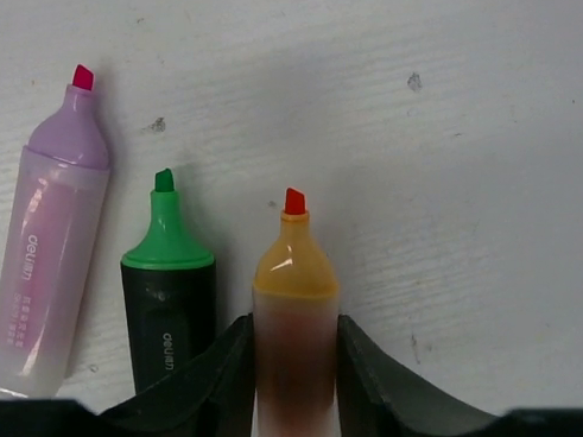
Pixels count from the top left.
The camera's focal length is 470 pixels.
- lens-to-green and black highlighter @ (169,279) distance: 13.2 cm
